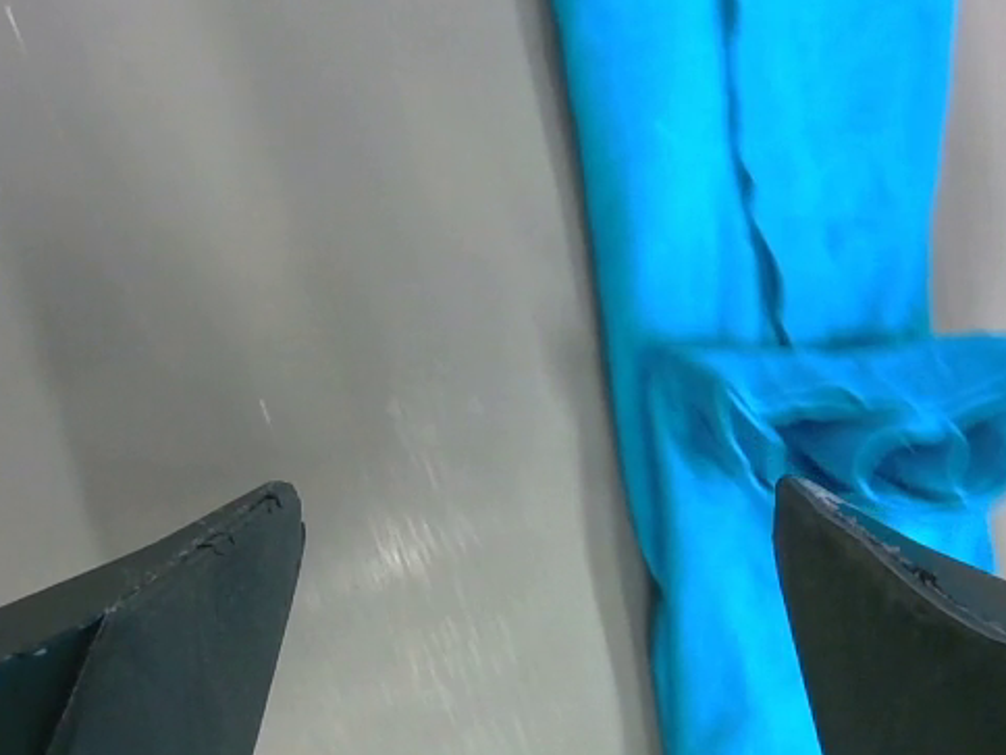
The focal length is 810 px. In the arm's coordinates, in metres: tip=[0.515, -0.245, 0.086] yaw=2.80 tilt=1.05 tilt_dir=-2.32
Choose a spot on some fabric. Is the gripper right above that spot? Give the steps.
Fabric: pixel (759, 40)
Going straight down, the gripper lands at: (396, 485)
Gap right in the picture: about 0.103 m
Gap up in the picture: about 0.128 m
Picture right, in the arm's axes = (cos(yaw), sin(yaw)) = (cos(2.80), sin(2.80)) = (-0.942, 0.335)
Picture up, in the arm's axes = (-sin(yaw), cos(yaw)) = (-0.335, -0.942)
Move = gap right * picture right + gap up * picture up = 0.103 * (-0.942, 0.335) + 0.128 * (-0.335, -0.942) = (-0.140, -0.086) m
New position = tip + move = (0.515, -0.245) + (-0.140, -0.086) = (0.375, -0.331) m
Distance to move = sqrt((-0.140)^2 + (-0.086)^2) = 0.164 m
Lined up (within 0.02 m)? 0.164 >= 0.02, so no
